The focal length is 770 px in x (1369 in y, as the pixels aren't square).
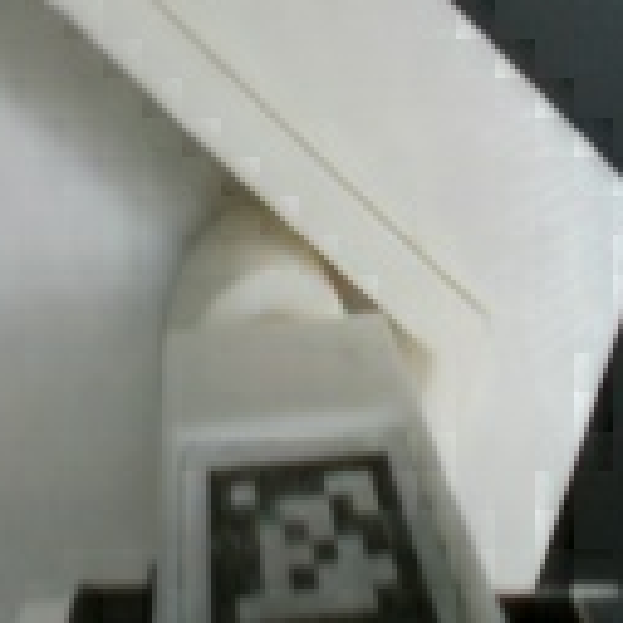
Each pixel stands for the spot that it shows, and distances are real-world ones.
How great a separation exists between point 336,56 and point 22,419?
6.7 centimetres

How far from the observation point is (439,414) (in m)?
0.121

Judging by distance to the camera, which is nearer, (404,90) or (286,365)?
(286,365)

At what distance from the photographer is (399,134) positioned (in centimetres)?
11.3

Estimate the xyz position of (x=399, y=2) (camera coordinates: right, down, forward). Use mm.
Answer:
(13, -25, 110)

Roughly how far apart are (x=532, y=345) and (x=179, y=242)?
59 millimetres

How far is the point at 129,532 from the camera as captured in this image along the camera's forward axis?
0.140 metres

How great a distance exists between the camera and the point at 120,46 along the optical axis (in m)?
0.103

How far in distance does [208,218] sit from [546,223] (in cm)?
5.6

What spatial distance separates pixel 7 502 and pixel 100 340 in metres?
0.023

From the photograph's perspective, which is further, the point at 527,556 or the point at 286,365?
the point at 527,556

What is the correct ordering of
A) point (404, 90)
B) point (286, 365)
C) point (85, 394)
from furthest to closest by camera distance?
1. point (85, 394)
2. point (404, 90)
3. point (286, 365)

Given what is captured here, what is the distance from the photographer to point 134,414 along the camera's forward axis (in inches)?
5.41

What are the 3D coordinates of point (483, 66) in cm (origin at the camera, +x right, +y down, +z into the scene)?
(2.5, -2.0, 11.4)

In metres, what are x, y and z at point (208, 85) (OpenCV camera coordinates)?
(-0.014, -0.018, 0.106)

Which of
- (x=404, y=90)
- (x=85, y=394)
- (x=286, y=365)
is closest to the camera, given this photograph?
(x=286, y=365)

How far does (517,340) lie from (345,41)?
0.038 meters

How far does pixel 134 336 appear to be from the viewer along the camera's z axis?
135 millimetres

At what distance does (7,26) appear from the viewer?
124 mm

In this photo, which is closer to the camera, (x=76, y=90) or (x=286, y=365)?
(x=286, y=365)

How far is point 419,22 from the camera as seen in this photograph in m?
0.111

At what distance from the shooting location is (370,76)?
0.111 m
